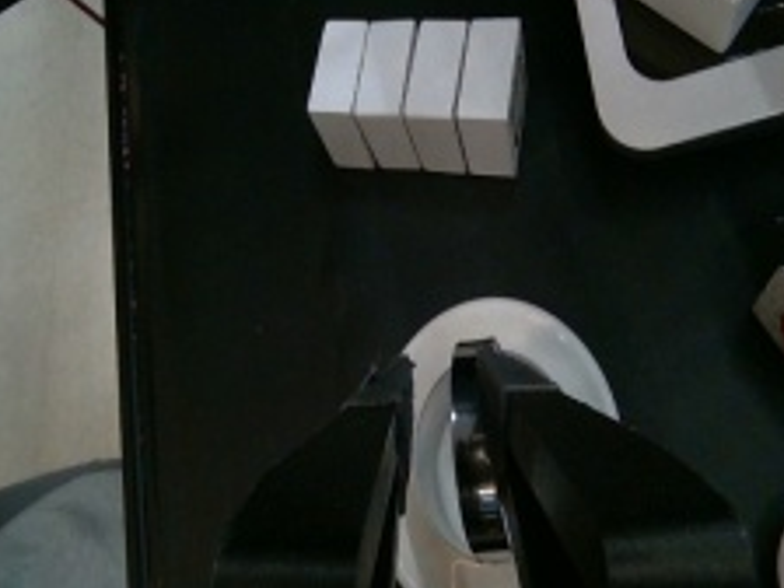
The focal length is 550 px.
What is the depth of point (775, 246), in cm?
22.0
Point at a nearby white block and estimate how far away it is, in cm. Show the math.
Pixel: (418, 96)
Edges: (407, 96), (452, 97)
Apparent size = √((452 - 407)² + (97 - 96)²) = 45 px
Real size ≈ 2.0 cm
Distance from the camera = focal length × real size / apparent size = 550 × 2.0 / 45 = 24.4 cm
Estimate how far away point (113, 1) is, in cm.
38.5
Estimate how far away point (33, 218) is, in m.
1.602
